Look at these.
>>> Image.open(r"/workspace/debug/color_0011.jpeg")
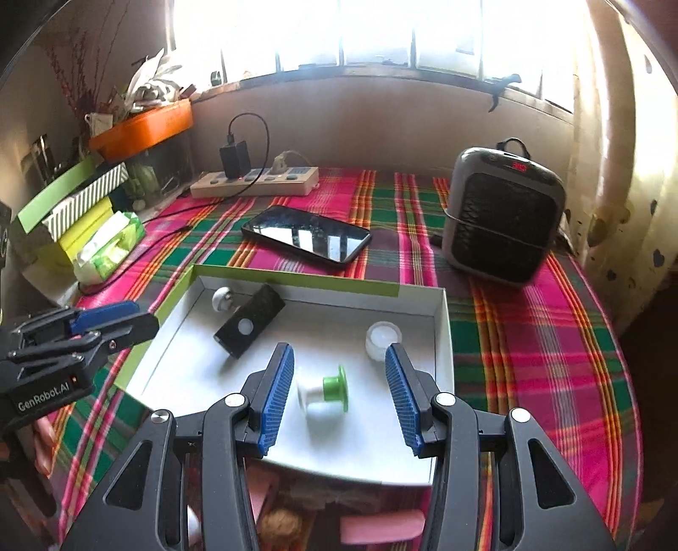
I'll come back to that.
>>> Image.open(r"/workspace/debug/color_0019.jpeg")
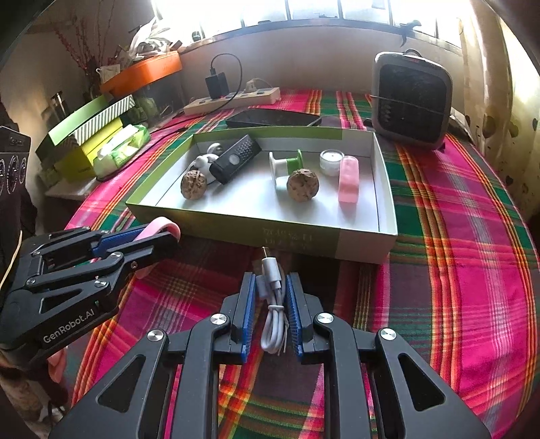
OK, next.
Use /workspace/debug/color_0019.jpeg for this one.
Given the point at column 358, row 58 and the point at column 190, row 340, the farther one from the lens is the point at column 358, row 58.
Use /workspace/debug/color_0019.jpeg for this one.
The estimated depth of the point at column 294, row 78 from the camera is 470 mm.
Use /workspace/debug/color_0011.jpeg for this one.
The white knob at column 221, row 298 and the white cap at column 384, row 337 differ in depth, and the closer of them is the white cap.
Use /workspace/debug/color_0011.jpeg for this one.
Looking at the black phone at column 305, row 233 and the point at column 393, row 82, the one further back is the point at column 393, row 82.
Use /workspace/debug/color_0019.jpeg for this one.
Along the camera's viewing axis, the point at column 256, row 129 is 236 mm out.
